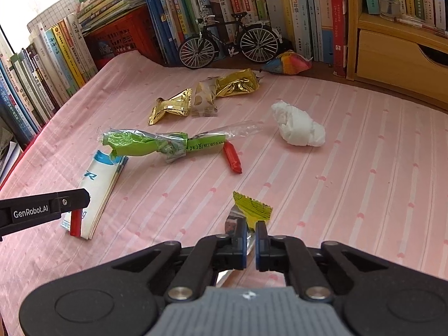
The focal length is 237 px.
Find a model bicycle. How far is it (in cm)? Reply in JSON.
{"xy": [227, 40], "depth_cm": 37.5}
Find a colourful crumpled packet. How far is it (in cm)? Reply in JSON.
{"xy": [287, 63], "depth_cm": 31.1}
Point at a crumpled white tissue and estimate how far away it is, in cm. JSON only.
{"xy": [300, 124], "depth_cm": 22.7}
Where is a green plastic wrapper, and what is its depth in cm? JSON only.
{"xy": [147, 145], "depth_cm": 23.4}
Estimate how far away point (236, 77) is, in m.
0.31
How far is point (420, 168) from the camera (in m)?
0.20
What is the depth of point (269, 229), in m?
0.19
